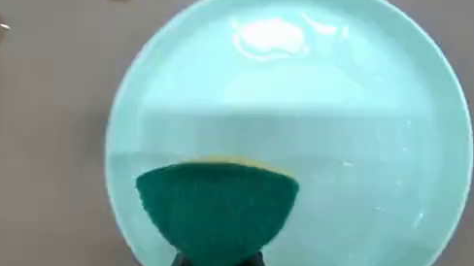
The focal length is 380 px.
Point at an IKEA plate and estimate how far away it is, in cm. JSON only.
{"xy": [376, 162], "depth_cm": 20.3}
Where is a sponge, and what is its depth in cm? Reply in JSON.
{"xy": [218, 215], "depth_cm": 12.6}
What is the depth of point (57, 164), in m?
0.21
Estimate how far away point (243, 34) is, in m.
0.19
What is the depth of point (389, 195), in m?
0.21
